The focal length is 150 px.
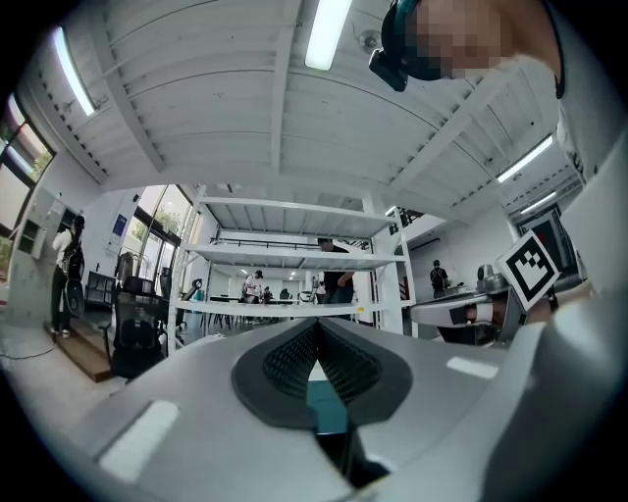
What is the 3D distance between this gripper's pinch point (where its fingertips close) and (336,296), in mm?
1856

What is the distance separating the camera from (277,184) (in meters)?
1.921

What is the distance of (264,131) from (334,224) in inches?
53.01

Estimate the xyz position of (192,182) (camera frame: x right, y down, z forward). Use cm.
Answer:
(-177.2, -96.4, 164.7)

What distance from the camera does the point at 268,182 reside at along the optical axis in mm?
1877

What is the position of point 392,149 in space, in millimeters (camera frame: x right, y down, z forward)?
(999, -1334, 1614)

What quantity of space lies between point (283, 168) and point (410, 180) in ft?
6.411

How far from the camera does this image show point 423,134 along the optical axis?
132.1 centimetres

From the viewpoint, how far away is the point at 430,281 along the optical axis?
422.7 centimetres

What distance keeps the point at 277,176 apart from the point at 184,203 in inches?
205.69

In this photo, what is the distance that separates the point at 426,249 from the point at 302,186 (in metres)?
4.818

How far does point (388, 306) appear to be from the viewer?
1112mm

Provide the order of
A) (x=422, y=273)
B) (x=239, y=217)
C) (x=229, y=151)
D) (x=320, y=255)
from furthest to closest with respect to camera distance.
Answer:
(x=422, y=273) → (x=229, y=151) → (x=239, y=217) → (x=320, y=255)

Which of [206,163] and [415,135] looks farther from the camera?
[206,163]

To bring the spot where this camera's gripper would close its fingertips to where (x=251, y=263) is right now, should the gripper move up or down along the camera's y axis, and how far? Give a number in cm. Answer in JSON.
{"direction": "down", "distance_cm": 8.2}

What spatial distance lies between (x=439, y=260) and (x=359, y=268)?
4.241m

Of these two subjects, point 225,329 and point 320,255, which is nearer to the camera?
point 320,255

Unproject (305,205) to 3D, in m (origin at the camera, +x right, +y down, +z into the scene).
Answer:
(-0.091, -0.374, 1.208)

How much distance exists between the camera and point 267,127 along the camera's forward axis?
133.9 centimetres

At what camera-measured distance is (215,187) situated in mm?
4263

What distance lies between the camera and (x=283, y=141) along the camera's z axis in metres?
1.529

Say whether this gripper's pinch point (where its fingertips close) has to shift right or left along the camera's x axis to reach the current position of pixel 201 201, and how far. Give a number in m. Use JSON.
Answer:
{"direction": "left", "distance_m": 0.934}

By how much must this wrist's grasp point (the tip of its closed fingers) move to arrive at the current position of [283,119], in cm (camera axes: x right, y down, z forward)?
(-36.6, -146.1, 115.1)

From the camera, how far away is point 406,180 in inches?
79.46

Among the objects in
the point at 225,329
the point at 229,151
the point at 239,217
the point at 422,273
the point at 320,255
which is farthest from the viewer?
the point at 422,273

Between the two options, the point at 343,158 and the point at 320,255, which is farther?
the point at 343,158

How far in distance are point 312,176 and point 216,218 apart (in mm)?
1373
